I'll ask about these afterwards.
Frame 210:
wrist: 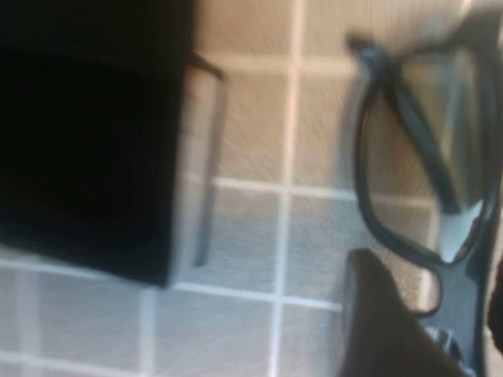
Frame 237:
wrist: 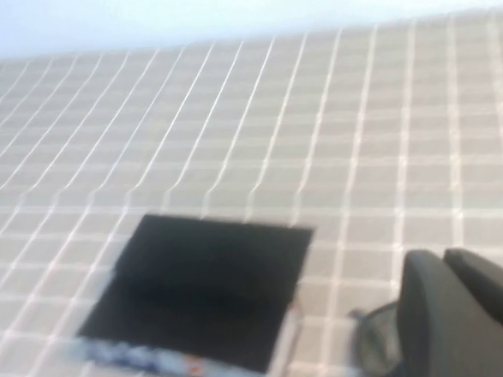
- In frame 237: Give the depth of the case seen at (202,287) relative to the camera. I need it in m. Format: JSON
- {"result_m": 0.425}
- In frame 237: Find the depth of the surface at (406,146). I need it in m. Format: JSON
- {"result_m": 0.561}
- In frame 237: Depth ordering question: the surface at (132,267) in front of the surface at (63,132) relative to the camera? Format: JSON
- {"result": true}
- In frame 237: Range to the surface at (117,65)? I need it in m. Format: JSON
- {"result_m": 0.864}
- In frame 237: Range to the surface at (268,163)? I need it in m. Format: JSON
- {"result_m": 0.591}
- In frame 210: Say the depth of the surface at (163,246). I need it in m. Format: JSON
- {"result_m": 0.150}
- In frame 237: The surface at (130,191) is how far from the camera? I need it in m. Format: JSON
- {"result_m": 0.610}
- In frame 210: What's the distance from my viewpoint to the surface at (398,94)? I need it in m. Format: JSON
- {"result_m": 0.164}
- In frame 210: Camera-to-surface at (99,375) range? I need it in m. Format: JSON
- {"result_m": 0.206}
